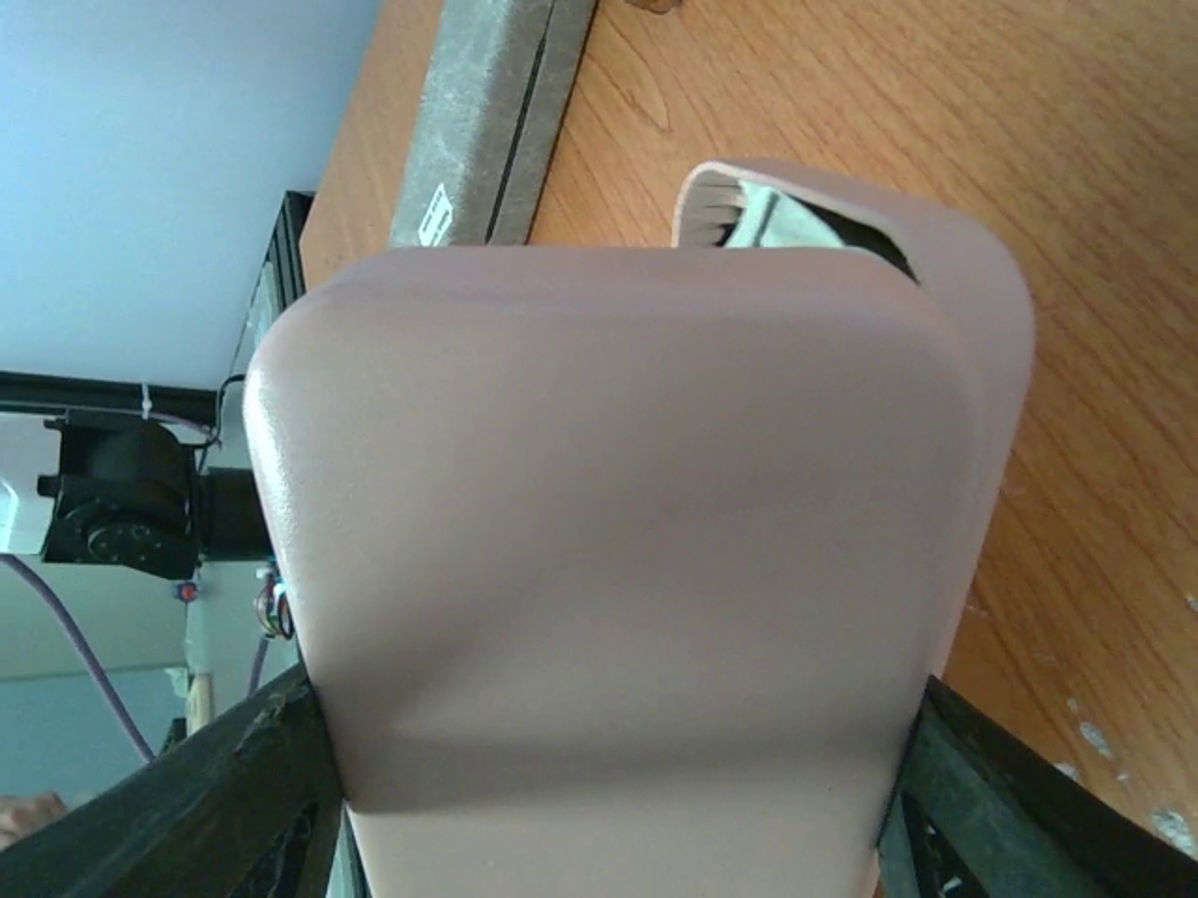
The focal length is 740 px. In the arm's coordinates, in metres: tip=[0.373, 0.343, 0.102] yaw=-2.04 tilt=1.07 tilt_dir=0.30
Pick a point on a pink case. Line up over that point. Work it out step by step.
Pink case: at (629, 519)
Where the gripper would land: (609, 695)
Error right in the picture: about 0.029 m
Error up in the picture: about 0.019 m
Picture right, in the arm's axes = (cos(yaw), sin(yaw)) = (cos(-2.04), sin(-2.04)) = (-0.452, -0.892)
Picture up, in the arm's axes = (-sin(yaw), cos(yaw)) = (0.892, -0.452)
Move = error right * picture right + error up * picture up = 0.029 * (-0.452, -0.892) + 0.019 * (0.892, -0.452) = (0.004, -0.034) m
Goal = tip + move = (0.373, 0.343) + (0.004, -0.034) = (0.377, 0.309) m
Distance to move = sqrt(0.004^2 + (-0.034)^2) = 0.034 m
Already lined up (within 0.02 m)? 0.034 >= 0.02, so no
